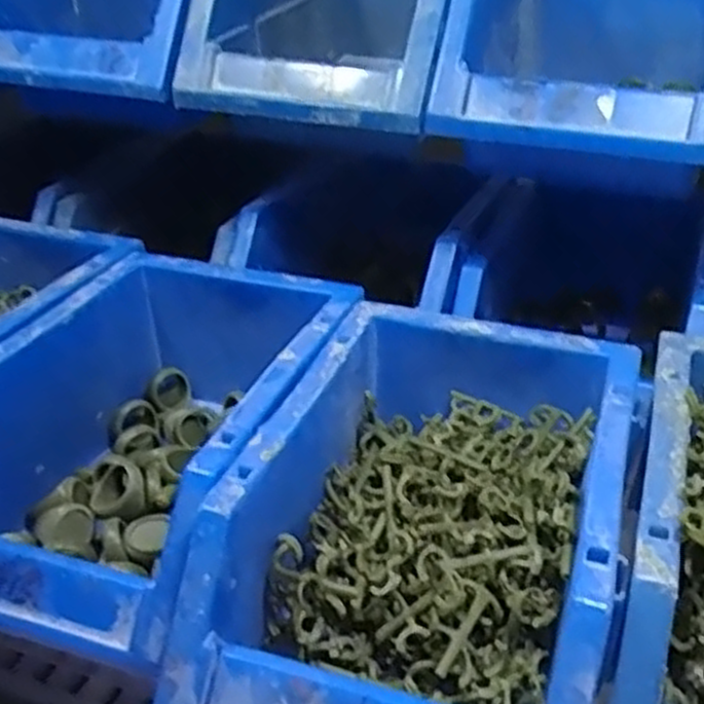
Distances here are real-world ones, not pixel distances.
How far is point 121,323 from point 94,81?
4.52 inches

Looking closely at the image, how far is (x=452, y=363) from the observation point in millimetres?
345

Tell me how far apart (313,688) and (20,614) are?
10.7cm

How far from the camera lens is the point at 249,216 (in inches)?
17.29

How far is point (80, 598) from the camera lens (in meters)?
0.267

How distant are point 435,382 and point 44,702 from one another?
0.251 m

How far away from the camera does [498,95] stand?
0.328 m

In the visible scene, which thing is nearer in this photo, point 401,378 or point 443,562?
point 443,562

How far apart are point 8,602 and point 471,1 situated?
28.6 centimetres

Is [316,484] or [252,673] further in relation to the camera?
[316,484]

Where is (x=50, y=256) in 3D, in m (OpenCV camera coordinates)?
(-0.159, -0.051, 0.440)

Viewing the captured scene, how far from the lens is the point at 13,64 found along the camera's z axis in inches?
16.33

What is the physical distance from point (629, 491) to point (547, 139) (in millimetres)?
149

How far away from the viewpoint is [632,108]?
314 millimetres

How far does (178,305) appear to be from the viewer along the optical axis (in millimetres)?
401

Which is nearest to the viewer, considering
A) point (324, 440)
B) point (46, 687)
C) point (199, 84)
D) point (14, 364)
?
point (324, 440)

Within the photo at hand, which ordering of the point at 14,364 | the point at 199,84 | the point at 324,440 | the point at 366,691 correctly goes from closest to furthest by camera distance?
the point at 366,691 → the point at 324,440 → the point at 14,364 → the point at 199,84

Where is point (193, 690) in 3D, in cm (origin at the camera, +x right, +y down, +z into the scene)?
(-4.6, 9.8, 23.4)

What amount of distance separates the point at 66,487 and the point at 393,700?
0.583 feet

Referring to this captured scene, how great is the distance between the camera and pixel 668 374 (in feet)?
0.970

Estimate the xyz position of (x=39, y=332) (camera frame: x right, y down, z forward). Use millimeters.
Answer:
(-128, -8, 339)

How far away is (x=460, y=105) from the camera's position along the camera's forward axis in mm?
331
